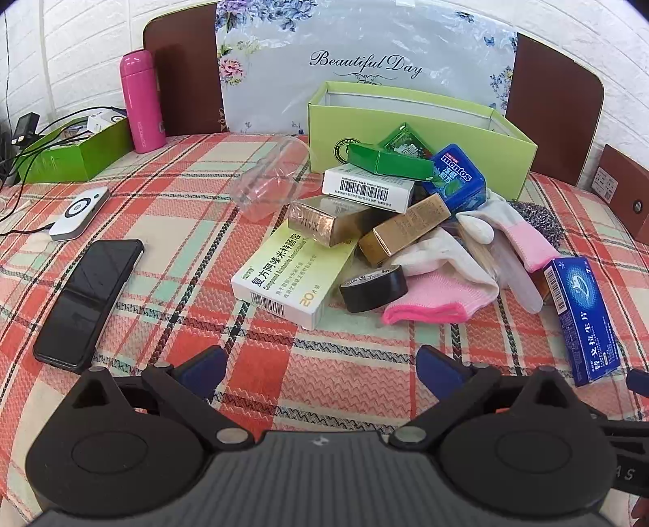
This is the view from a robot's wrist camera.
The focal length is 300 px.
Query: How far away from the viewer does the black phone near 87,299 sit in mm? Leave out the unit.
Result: 201
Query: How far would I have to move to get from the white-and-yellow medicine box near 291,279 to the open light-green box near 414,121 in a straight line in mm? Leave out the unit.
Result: 220
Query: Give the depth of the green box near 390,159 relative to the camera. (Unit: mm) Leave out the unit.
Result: 232
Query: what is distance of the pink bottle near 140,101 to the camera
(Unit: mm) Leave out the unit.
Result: 389
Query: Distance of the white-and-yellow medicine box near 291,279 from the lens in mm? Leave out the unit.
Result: 210
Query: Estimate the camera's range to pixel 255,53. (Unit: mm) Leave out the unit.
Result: 379
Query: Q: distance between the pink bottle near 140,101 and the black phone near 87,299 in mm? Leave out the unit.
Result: 388
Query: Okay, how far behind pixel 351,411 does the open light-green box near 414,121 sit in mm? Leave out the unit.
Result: 123
